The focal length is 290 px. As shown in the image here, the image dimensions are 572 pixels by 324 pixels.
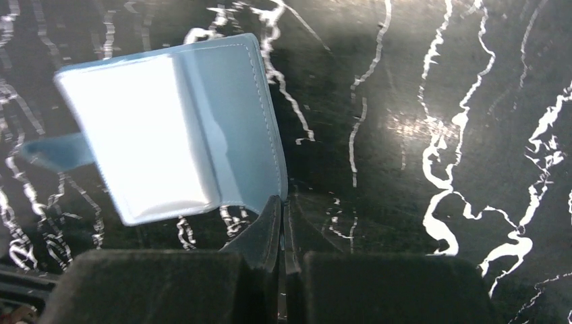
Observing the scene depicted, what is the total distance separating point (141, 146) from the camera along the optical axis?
0.166 m

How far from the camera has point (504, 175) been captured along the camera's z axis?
0.161m

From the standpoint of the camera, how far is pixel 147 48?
170 millimetres

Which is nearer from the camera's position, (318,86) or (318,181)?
(318,86)

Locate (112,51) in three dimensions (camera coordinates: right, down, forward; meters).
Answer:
(-0.105, -0.068, 0.175)

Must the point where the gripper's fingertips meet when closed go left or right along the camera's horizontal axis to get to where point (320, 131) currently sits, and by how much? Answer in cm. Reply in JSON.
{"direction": "right", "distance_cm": 2.2}

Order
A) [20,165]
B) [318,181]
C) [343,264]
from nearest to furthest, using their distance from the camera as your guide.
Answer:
[343,264], [318,181], [20,165]

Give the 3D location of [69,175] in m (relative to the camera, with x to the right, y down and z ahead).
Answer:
(-0.166, 0.008, 0.221)

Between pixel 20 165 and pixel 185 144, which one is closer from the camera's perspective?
pixel 185 144

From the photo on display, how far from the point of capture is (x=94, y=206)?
0.229m

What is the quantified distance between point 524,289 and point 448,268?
218 millimetres

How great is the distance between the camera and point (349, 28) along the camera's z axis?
147 mm

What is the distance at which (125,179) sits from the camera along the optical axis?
0.174 meters

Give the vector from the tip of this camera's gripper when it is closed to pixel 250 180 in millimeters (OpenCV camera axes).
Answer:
(-20, -10, 28)

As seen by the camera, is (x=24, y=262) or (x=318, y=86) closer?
(x=318, y=86)

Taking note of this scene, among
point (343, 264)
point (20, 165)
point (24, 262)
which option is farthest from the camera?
point (24, 262)

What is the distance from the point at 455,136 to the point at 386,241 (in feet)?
0.260

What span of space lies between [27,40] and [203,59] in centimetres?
12.2

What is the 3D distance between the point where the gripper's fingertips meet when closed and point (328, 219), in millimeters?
56

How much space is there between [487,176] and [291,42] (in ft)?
0.432

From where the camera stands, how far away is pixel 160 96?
15.8 centimetres

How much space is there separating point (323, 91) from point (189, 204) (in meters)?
0.109

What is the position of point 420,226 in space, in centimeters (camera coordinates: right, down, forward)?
(8.4, 3.9, 18.3)

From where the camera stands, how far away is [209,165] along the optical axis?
17.8cm

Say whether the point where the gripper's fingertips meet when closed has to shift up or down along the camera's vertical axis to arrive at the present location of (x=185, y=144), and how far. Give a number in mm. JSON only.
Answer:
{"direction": "up", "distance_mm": 31}

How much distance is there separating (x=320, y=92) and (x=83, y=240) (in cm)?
23.4

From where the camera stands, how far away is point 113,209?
0.226 meters
